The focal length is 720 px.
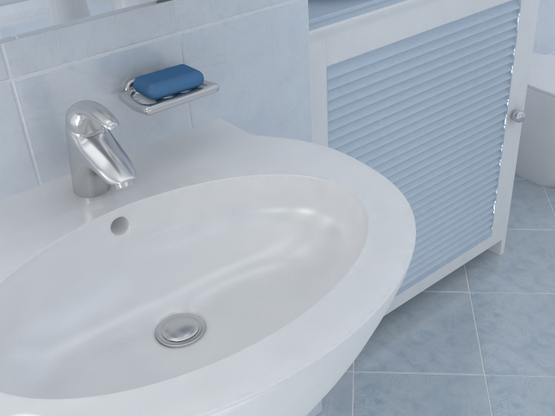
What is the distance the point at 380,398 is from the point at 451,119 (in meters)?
0.71

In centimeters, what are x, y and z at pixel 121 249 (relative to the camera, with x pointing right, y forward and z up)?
(-21, 100, -6)

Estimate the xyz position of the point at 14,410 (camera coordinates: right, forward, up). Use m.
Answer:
(-0.24, 0.68, -0.19)

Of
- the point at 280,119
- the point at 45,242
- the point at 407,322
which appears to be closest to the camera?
the point at 45,242

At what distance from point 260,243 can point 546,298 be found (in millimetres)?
1283

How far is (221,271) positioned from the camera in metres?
1.03

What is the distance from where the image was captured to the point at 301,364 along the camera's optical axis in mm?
697

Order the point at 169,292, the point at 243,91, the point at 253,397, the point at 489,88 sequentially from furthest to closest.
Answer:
the point at 489,88 > the point at 243,91 > the point at 169,292 > the point at 253,397

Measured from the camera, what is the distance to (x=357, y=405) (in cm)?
174

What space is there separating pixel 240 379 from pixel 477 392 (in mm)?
1224

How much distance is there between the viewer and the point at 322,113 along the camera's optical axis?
4.82 ft

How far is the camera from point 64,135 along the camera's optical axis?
1.02 m

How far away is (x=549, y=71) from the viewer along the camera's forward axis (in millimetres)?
2464

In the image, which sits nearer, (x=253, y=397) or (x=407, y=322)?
(x=253, y=397)

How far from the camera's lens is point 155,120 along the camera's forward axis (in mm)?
1110

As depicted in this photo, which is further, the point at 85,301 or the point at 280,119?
the point at 280,119

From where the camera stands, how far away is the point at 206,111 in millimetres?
1164

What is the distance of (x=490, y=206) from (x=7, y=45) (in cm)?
150

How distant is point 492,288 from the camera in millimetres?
2085

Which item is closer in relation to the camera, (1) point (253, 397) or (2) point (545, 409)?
(1) point (253, 397)

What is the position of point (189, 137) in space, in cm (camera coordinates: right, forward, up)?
(-14, 113, 11)

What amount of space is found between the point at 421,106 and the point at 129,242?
911 mm

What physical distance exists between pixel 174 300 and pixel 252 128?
0.37 metres
